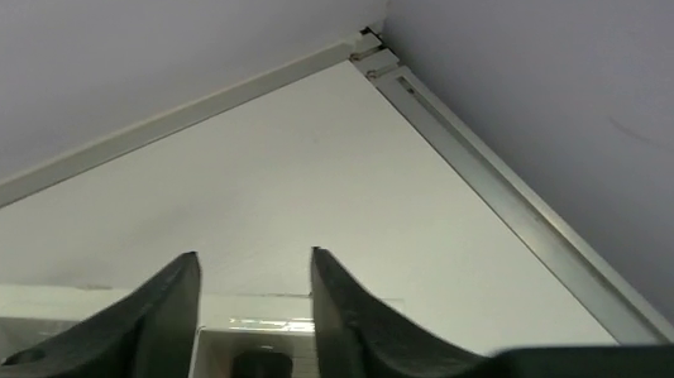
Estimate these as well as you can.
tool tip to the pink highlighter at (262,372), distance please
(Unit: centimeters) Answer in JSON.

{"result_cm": 7.3}

